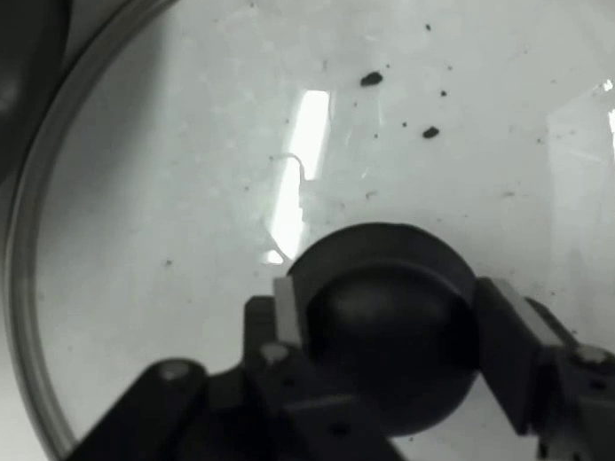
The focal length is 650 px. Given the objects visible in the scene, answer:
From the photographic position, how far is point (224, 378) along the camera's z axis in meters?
0.12

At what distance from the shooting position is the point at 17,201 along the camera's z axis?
218 mm

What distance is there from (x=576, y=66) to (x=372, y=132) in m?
0.07

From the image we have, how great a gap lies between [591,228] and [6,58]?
0.580 feet

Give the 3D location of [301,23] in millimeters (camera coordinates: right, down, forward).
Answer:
(-2, -67, 211)

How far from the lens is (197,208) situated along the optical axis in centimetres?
21.9

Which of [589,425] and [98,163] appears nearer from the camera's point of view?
[589,425]

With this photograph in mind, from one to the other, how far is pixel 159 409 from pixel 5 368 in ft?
0.51

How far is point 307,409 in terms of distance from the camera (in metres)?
0.10

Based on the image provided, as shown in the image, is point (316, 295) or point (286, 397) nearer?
point (286, 397)

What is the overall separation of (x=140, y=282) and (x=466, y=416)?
120mm

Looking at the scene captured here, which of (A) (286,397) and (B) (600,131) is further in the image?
(B) (600,131)

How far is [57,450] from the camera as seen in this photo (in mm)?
226

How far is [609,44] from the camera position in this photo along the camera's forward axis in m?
0.21

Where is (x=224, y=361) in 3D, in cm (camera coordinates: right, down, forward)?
(-2.9, 4.6, 22.5)

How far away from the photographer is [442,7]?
0.21m

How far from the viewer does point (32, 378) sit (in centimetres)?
22.5

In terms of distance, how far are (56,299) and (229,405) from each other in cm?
13.4

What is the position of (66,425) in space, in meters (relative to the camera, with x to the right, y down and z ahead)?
(-0.088, 0.071, 0.230)

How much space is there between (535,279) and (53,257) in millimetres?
163

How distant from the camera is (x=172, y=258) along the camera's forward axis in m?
0.22

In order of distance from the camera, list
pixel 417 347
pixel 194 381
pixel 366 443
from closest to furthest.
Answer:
pixel 366 443
pixel 194 381
pixel 417 347

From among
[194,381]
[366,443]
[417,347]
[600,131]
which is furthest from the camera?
[600,131]
